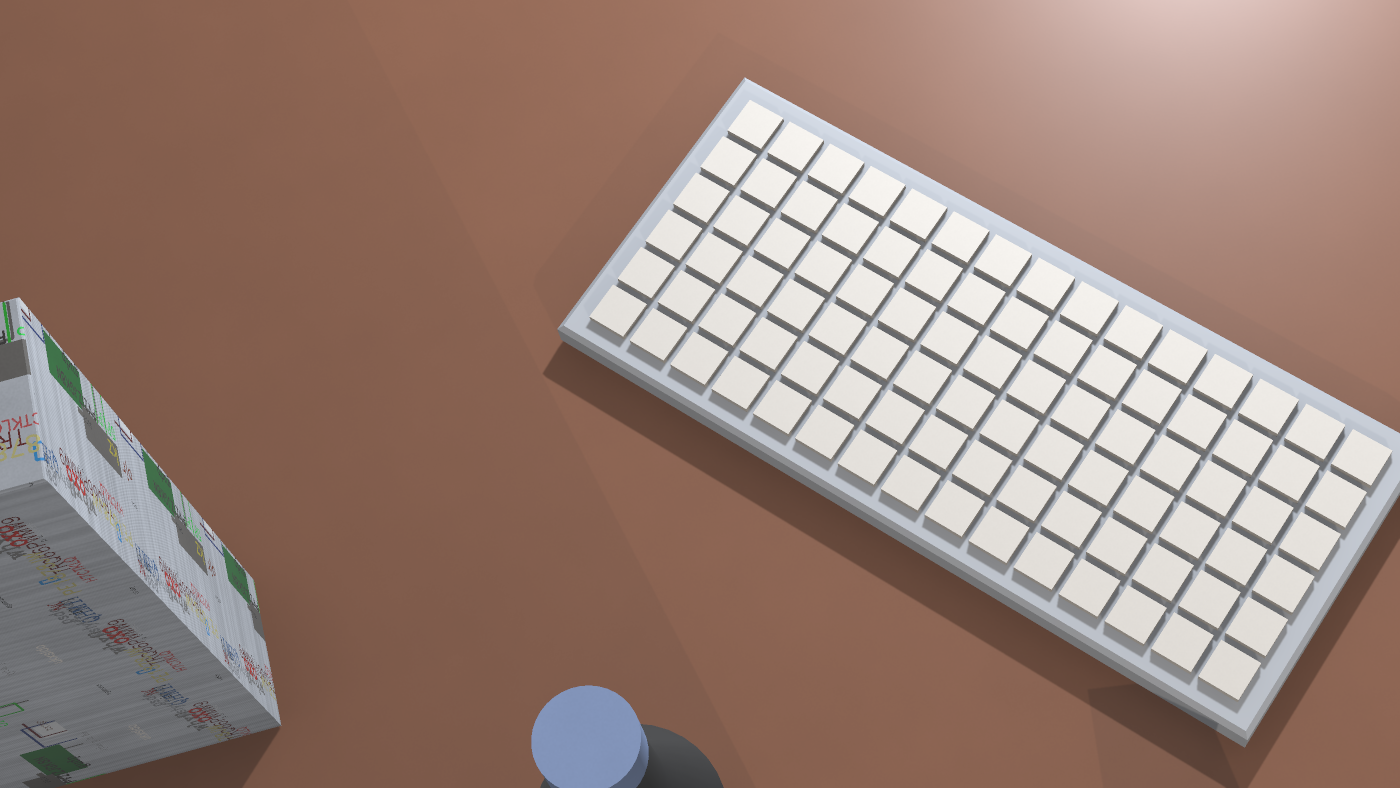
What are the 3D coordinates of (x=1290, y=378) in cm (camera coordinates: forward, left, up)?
(92.9, -21.9, 0.6)

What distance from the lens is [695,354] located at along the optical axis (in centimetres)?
95.4

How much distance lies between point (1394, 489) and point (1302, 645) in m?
0.069

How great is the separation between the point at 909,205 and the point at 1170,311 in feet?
0.353

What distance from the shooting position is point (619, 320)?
37.92 inches

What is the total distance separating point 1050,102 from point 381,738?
1.186 feet

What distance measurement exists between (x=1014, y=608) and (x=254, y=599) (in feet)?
0.932

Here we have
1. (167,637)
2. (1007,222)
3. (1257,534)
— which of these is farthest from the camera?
(1007,222)

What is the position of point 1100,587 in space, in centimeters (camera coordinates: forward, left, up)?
(90.2, -14.4, -7.0)

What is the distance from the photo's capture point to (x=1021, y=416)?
0.931 meters

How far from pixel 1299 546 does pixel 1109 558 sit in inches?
2.66

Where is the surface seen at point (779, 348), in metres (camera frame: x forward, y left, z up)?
(0.952, -0.030, 0.017)

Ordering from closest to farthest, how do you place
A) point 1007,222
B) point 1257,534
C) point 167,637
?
1. point 167,637
2. point 1257,534
3. point 1007,222

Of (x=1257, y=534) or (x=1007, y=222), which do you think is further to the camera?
(x=1007, y=222)

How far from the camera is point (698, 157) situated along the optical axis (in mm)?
991

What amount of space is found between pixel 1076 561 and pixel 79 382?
36.2 cm

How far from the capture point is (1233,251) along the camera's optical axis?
966 mm

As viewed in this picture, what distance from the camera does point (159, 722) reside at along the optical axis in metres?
0.895

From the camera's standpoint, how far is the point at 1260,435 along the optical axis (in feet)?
3.013

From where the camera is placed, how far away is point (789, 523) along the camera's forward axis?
0.942 meters

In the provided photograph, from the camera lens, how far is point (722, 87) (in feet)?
3.340

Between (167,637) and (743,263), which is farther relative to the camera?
(743,263)
